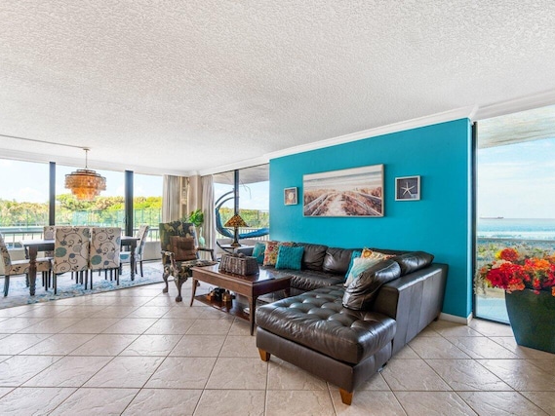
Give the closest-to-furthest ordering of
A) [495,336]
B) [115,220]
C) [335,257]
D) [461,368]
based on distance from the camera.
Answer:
[461,368] → [495,336] → [335,257] → [115,220]

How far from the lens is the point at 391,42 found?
190 cm

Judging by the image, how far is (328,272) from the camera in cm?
382

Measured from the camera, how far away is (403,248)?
357cm

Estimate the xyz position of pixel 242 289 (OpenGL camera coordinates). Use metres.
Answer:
(-0.37, -0.87, -2.90)

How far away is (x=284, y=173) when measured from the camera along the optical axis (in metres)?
5.15

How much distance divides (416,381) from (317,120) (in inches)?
114

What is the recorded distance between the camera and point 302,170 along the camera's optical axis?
4.82m

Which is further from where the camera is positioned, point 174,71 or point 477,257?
point 477,257

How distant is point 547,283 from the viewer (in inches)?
94.5

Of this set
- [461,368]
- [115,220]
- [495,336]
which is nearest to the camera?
[461,368]

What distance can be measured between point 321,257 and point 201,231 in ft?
14.5

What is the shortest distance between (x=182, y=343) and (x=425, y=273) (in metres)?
2.44

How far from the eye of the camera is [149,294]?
13.7ft

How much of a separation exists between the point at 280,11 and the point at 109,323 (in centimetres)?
342

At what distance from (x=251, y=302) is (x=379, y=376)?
4.33 feet

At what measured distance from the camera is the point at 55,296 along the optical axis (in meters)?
4.04

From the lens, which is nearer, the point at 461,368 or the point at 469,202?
the point at 461,368

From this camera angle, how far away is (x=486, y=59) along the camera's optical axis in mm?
2113

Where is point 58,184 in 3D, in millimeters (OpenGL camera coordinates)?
(-4777, 510, -5991)

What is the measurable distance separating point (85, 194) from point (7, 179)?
2289 millimetres

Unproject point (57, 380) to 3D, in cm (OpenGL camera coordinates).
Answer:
(-161, -127, -202)

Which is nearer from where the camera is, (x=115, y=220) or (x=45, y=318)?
(x=45, y=318)
